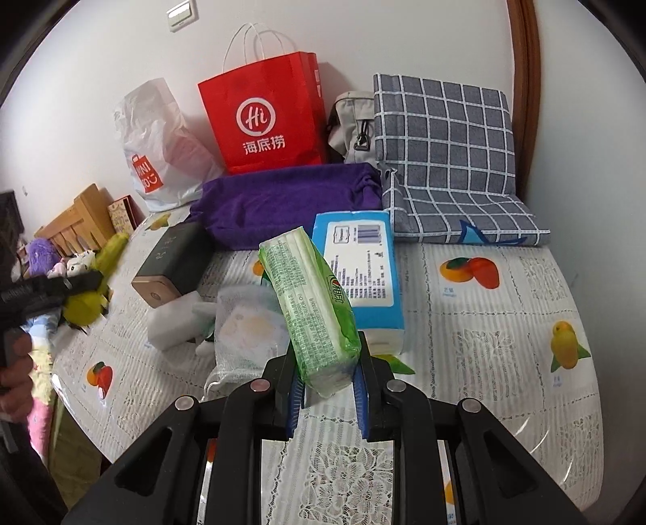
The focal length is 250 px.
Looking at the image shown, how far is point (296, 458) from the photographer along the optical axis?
0.552ft

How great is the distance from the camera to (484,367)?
0.643 ft

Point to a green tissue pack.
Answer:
(311, 307)

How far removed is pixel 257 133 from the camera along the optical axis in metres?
0.436

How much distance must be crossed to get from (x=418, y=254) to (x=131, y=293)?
0.476 metres

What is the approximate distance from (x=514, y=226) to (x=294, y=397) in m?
0.364

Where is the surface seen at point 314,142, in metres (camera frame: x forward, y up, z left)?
(0.446, 0.263, 0.028)

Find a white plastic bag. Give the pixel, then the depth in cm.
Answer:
[157, 149], 38.1 cm

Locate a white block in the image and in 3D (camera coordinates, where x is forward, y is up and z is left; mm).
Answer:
(174, 323), at (249, -57, 182)

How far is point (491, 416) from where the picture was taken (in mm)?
55

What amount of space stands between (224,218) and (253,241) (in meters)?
0.134

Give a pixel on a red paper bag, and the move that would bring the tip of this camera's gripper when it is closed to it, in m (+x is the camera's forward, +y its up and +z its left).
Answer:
(262,117), offset (0.279, 0.348, 0.132)

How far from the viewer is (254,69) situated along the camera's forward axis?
0.333 meters

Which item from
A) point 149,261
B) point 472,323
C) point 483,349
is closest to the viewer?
point 483,349

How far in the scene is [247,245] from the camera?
353 millimetres

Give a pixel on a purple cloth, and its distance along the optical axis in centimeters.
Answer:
(282, 201), 44.0 centimeters

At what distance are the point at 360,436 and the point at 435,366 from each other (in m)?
0.095

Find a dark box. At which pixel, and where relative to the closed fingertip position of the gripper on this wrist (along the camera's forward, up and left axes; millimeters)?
(174, 259), offset (152, 57, 203)

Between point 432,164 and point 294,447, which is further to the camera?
point 432,164

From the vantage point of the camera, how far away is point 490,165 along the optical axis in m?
0.343

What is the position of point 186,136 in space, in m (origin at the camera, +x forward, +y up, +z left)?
(0.433, 0.313, 0.321)

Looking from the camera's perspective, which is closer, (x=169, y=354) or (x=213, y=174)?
(x=169, y=354)

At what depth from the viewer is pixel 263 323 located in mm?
221
